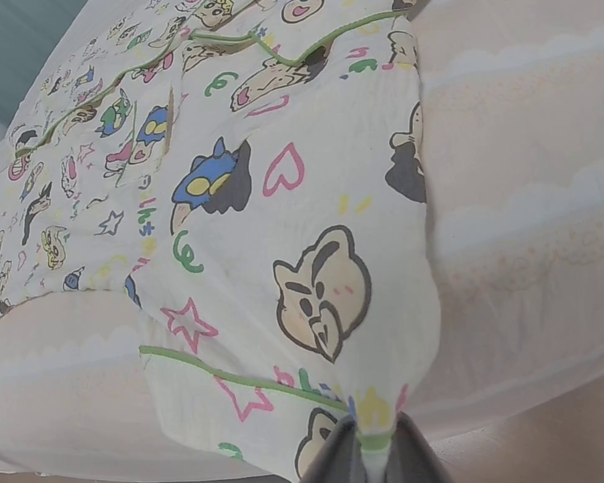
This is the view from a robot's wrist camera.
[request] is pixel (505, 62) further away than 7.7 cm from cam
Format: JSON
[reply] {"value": true}
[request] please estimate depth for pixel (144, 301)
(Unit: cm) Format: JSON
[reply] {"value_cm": 13.7}
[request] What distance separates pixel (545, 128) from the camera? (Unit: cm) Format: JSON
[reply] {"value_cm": 9.9}
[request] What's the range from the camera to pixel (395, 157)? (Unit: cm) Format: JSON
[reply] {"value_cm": 10.4}
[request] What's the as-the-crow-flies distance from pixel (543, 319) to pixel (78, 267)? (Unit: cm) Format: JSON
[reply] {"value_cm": 24.6}
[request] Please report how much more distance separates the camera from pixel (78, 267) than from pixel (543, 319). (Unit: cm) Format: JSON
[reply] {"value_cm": 9.6}
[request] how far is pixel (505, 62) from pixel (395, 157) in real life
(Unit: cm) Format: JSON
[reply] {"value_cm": 8.3}
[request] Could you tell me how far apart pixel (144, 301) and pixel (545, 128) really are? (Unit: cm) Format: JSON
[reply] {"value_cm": 18.4}
